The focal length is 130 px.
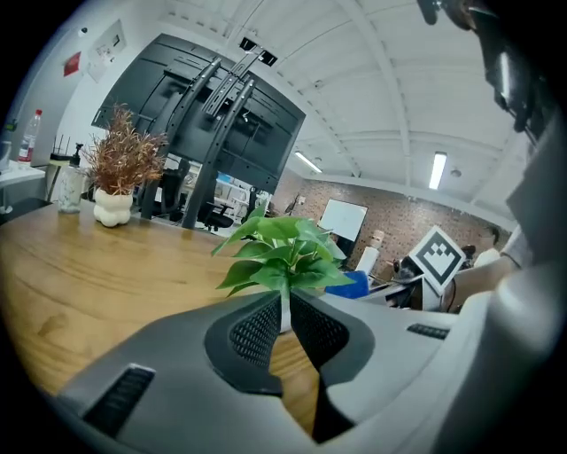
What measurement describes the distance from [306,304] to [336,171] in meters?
5.016

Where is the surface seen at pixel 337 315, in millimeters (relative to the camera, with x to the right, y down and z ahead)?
(30, 51, 65)

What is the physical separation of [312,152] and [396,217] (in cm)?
312.0

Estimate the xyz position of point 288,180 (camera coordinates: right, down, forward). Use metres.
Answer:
(0.129, -1.622, 4.600)

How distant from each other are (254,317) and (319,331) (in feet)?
0.140

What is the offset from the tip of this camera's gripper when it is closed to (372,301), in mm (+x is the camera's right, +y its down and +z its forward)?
(106, 45, 31)

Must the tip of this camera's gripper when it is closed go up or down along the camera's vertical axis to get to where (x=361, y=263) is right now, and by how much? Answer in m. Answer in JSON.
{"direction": "down", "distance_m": 0.873}

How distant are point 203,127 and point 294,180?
443.1 centimetres

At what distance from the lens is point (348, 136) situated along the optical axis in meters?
2.558

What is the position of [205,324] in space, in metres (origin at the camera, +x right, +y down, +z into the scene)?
(-0.043, 0.053, 0.056)

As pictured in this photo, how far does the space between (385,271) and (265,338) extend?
4.028 meters

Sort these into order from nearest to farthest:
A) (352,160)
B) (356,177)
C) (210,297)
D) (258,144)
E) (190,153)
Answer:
1. (210,297)
2. (190,153)
3. (258,144)
4. (352,160)
5. (356,177)

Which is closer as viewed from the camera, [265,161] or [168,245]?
[168,245]

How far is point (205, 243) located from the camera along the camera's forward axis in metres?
0.386

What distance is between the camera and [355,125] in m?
2.158

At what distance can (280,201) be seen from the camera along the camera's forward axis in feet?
15.339

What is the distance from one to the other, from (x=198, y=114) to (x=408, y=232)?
4445mm

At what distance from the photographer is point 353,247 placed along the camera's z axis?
3.441 metres

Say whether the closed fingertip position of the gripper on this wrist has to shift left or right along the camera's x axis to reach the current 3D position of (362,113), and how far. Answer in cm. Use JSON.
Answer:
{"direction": "right", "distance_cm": 139.5}

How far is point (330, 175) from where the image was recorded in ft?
14.611

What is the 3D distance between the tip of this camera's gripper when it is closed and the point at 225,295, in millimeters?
177

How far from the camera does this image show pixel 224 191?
3.289 meters

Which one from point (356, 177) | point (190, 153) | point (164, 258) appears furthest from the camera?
point (356, 177)

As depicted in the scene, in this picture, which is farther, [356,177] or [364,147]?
[356,177]

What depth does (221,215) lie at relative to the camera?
6.646 ft

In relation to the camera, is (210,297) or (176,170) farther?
(176,170)

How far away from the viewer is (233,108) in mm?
490
